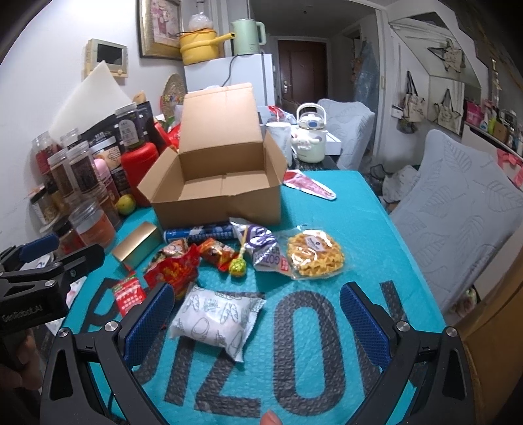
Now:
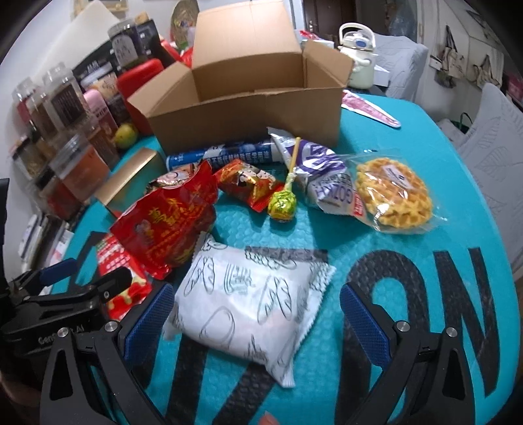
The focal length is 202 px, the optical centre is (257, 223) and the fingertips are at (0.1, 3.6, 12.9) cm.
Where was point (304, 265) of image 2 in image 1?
[246, 298]
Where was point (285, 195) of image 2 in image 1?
[238, 261]
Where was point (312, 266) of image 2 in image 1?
[251, 299]
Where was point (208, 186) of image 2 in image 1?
[194, 256]
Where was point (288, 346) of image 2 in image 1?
[237, 337]
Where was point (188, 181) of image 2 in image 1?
[184, 254]
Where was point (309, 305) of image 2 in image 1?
[250, 320]
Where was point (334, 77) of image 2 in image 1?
[277, 174]
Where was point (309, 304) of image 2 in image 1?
[250, 319]
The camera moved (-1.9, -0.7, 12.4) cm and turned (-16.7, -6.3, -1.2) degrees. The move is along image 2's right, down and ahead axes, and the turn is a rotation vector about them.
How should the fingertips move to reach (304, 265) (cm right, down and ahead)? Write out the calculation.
Same point in image 1: (246, 298)
Lens distortion: too large to triangulate
Depth by eye: about 13.0 cm
Right of the camera = (x - centre x) * depth / focal length = (304 - 257) * 13.0 / 202 = 3.0 cm
Down from the camera = (y - centre y) * depth / focal length = (265 - 223) * 13.0 / 202 = 2.7 cm
Offset = (right, down, depth) - fingertips = (3.0, 2.7, 13.0) - (0.1, 3.6, 12.9) = (2.9, -0.9, 0.1) cm
Would the fingertips close on that exact spot? maybe
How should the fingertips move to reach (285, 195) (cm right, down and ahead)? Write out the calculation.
Same point in image 1: (238, 261)
Lens distortion: small
Corrected for the turn = (238, 261) rotated by (16.7, 6.3, 1.2) degrees = (260, 201)
Parallax in x = 260 - 285 = -25 px
Pixels from centre = 260 - 257 = 3 px
Depth = (focal length * move right - pixels from centre * move ahead) / parallax = (202 * (-1.9) - 3 * 12.4) / (-25) = (-383.8 - 37.2) / (-25) = -421 / (-25) = 16.8 cm
Right of the camera = (x - centre x) * depth / focal length = (285 - 257) * 16.8 / 202 = 2.3 cm
Down from the camera = (y - centre y) * depth / focal length = (195 - 223) * 16.8 / 202 = -2.3 cm
Offset = (right, down, depth) - fingertips = (2.3, -2.3, 16.8) - (0.1, 3.6, 12.9) = (2.2, -5.9, 3.9) cm
Would the fingertips close on that exact spot? no
